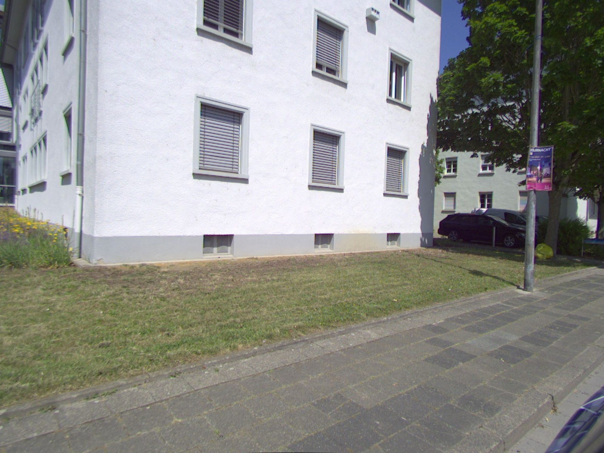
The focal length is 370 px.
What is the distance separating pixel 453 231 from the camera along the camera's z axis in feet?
64.0

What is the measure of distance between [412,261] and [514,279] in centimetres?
230

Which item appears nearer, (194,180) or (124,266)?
(124,266)

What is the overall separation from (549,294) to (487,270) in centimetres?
212

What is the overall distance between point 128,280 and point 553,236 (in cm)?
1405

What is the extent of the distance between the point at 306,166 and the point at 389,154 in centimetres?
396

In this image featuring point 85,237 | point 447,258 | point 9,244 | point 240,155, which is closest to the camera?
point 9,244

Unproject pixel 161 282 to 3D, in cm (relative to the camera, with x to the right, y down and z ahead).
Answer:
(-225, 86, 595)

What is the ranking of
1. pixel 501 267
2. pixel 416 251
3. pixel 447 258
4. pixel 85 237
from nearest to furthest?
pixel 85 237 < pixel 501 267 < pixel 447 258 < pixel 416 251

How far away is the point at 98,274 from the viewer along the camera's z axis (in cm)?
604

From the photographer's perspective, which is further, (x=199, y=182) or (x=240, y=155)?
(x=240, y=155)

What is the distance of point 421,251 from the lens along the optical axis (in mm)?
12312

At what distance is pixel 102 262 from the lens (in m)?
6.89

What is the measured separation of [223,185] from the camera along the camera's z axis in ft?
27.9

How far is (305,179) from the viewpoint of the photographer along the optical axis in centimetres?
1015

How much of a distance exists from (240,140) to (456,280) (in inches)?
223

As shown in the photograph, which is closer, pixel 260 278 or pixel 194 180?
pixel 260 278

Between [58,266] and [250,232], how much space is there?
13.2 ft

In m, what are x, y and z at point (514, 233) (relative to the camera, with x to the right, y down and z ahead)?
(9.72, 0.30, 17.44)

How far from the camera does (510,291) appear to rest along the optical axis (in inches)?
291

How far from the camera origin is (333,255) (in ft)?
33.3

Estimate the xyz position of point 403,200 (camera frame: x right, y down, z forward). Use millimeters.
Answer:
(3555, -889, 13214)

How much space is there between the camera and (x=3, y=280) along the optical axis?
5.40 m
